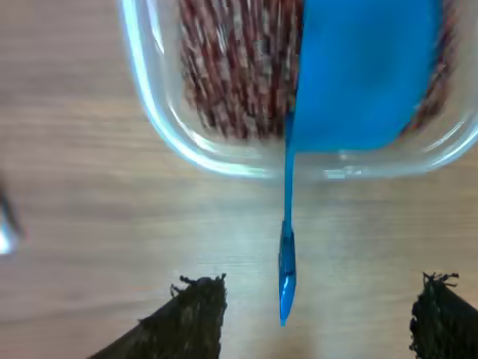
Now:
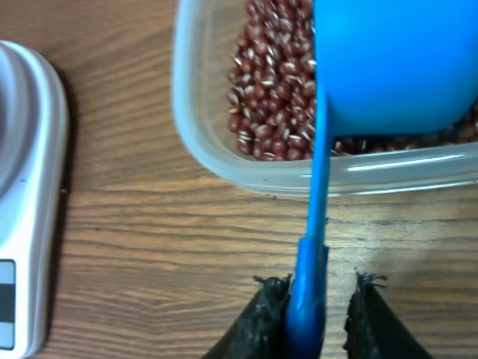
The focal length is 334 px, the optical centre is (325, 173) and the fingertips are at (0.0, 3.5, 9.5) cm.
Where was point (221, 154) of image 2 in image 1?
[191, 142]
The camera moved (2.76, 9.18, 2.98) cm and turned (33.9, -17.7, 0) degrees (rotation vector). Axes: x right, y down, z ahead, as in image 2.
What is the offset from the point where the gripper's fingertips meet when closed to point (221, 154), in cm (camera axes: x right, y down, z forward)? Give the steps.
In image 1: (191, 142)
Lens distortion: small
Corrected for the turn = (191, 142) rotated by (-33.9, 17.7, 0) degrees = (294, 351)
Disparity in y = 351 - 154 = 197 px
Pixels from centre = 351 - 173 = 178 px
Depth = (focal length * move down - pixels from centre * move ahead) / disparity = (334 * 9.18 - 178 * 2.98) / 197 = (3066.12 - 530.44) / 197 = 2535.68 / 197 = 12.9 cm
Right of the camera = (x - centre x) * depth / focal length = (221 - 325) * 12.9 / 334 = -4.0 cm
Down from the camera = (y - centre y) * depth / focal length = (154 - 173) * 12.9 / 334 = -0.7 cm
From the fingertips = (right, down, depth) - fingertips = (-4.0, -0.7, 12.9) - (0.0, 3.5, 9.5) = (-4.0, -4.2, 3.4) cm
Is that point where the fingertips would close? no
